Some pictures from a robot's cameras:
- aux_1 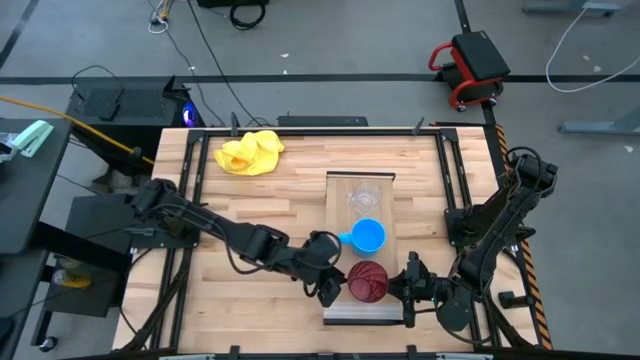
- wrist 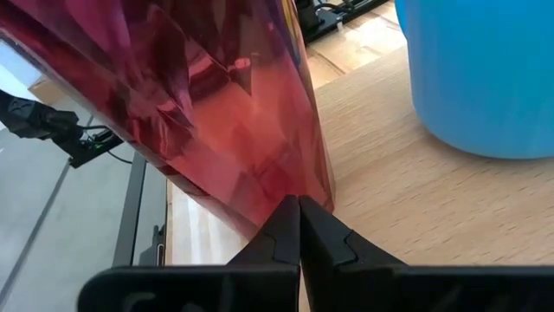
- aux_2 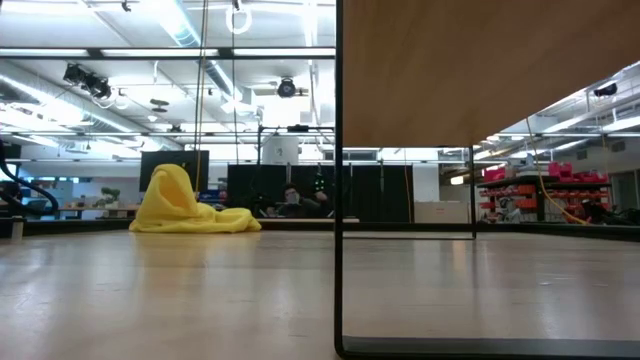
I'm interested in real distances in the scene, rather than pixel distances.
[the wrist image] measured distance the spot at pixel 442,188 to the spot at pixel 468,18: 7 centimeters
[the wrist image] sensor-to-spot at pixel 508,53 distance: 9 centimeters
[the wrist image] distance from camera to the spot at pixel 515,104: 10 centimeters
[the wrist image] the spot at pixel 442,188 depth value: 13 centimeters
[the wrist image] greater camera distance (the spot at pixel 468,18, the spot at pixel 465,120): the spot at pixel 465,120
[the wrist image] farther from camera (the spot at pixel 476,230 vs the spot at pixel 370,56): the spot at pixel 370,56
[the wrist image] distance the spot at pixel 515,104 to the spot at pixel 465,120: 2 centimeters
